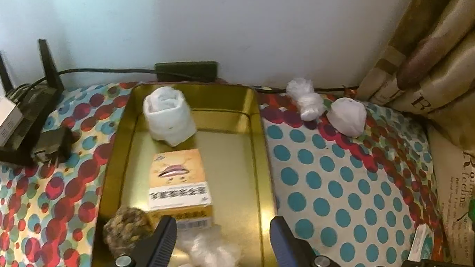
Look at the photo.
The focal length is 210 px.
distance camera the rolled white sock at pixel column 168, row 119
Answer in centimeters.
I'd estimate 21.1 cm.
distance camera the woven brown ball at pixel column 127, row 228
Answer in centimeters.
I'd estimate 15.1 cm.
distance camera the yellow medicine box at pixel column 181, row 188
Answer in centimeters.
I'd estimate 16.8 cm.
distance camera the gold metal tray at pixel column 262, row 166
Answer in centimeters.
I'd estimate 21.3 cm.
Could you work out the distance between the yellow medicine box at pixel column 181, row 188 and the rolled white sock at pixel column 168, row 119? Answer in centimeters.
Just about 8.1 cm.
How wide should I open the fingers to get around the rolled white sock at pixel column 168, row 119? Answer in centimeters.
Something like 5.0 cm.
